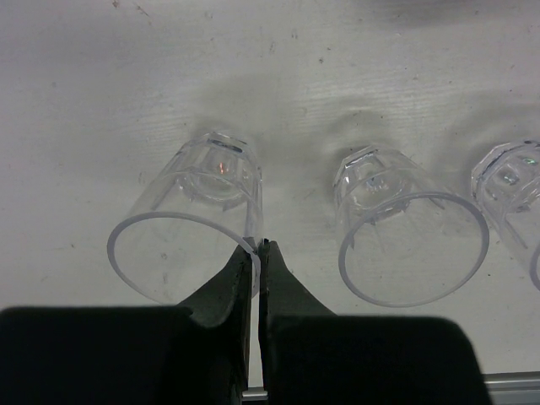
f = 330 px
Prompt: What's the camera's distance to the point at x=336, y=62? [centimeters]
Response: 16.6

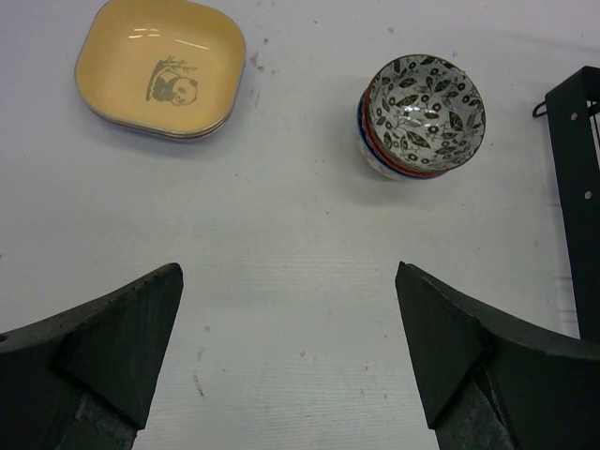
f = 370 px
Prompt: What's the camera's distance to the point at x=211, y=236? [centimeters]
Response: 35.7

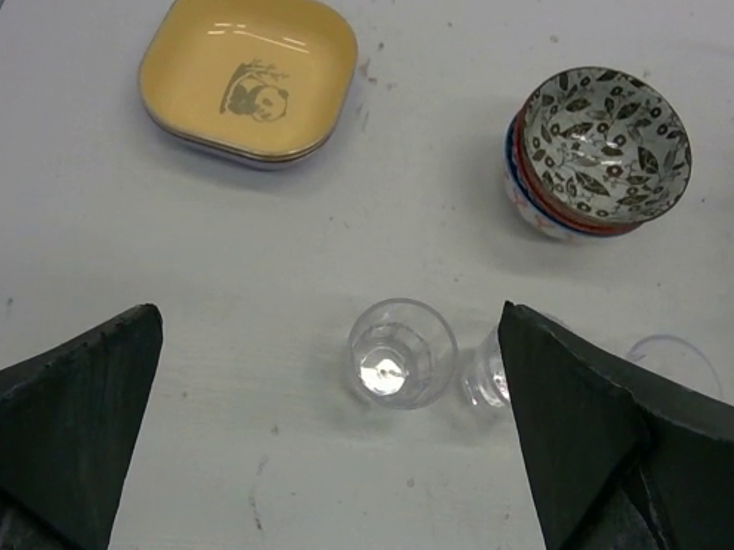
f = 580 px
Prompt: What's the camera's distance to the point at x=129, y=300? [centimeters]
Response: 38.3

